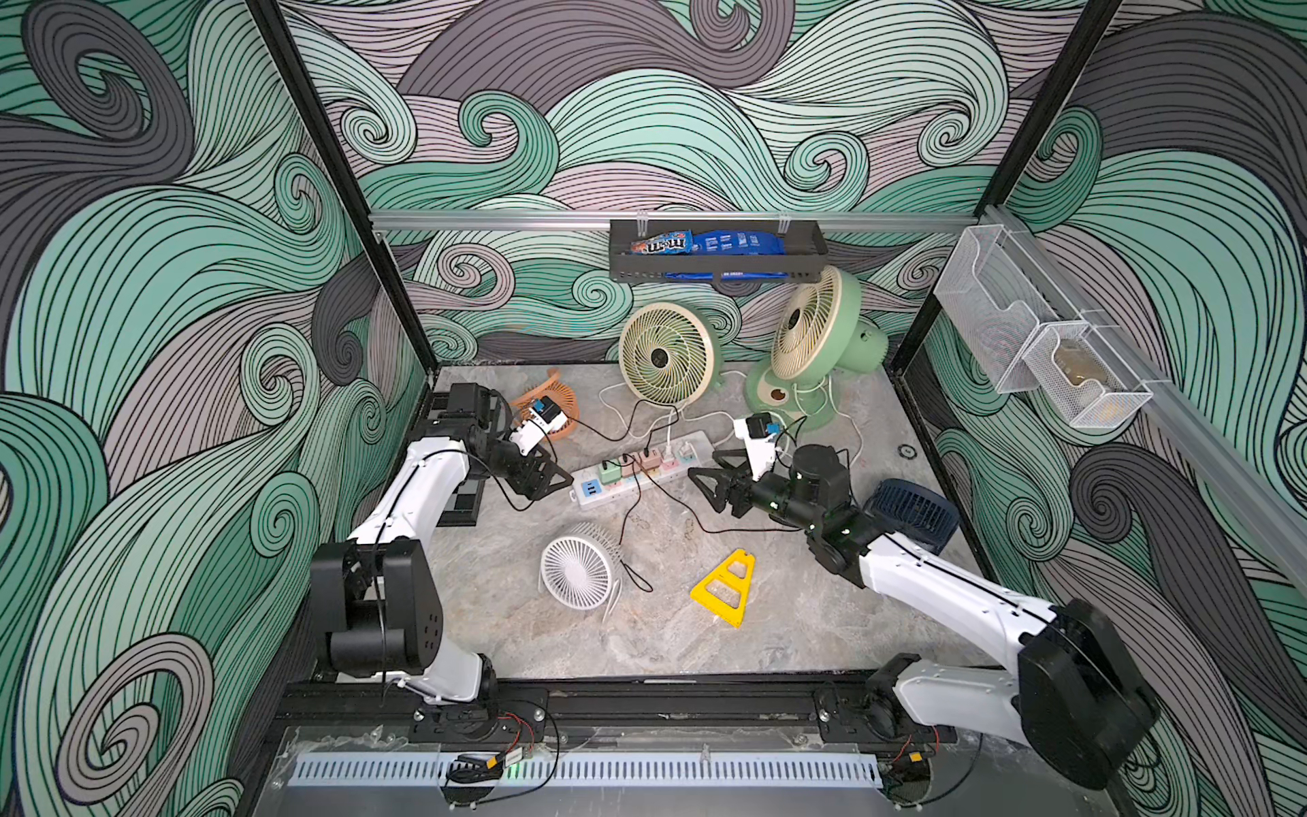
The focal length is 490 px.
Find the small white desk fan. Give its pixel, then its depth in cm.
(578, 567), 79.9 cm
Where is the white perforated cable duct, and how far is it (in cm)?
(376, 769), 70.9 cm
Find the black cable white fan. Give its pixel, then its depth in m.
(581, 569), 0.797 m
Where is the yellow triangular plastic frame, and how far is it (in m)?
(722, 592), 0.870 m
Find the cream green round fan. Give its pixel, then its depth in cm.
(670, 354), 105.2 cm
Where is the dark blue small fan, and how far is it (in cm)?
(926, 516), 83.0 cm
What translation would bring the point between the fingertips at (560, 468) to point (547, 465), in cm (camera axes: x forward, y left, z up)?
-8.9, 0.5, 1.7
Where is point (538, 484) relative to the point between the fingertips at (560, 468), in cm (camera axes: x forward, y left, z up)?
-9.5, 1.8, -1.1
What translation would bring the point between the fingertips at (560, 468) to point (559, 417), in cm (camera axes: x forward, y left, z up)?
-7.6, -1.0, 9.2
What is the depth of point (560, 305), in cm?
115.3
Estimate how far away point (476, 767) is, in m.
0.730
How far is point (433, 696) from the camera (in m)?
0.579
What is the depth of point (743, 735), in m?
0.730
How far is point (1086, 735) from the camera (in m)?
0.397
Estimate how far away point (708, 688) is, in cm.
77.9
